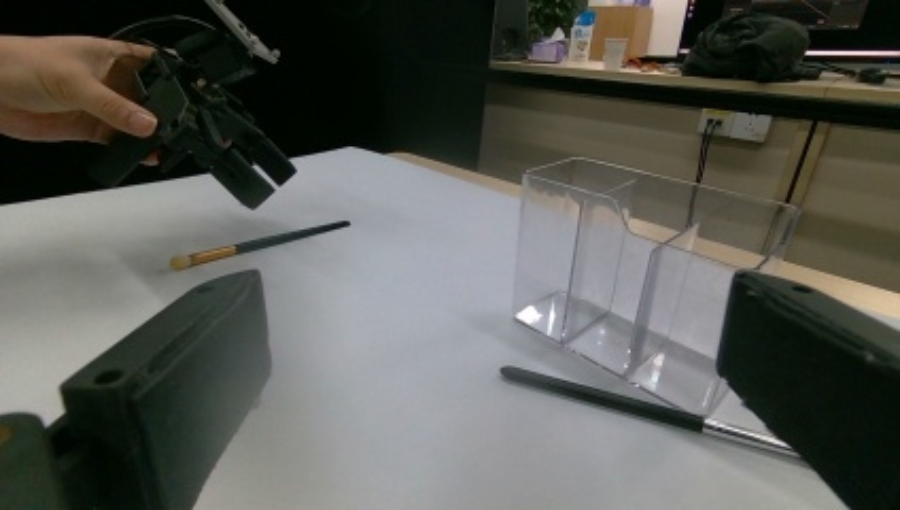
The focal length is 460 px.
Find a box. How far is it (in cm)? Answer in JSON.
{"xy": [639, 239], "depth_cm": 22.3}
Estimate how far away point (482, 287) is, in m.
0.347
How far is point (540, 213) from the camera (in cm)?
26.4
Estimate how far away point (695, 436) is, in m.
0.221
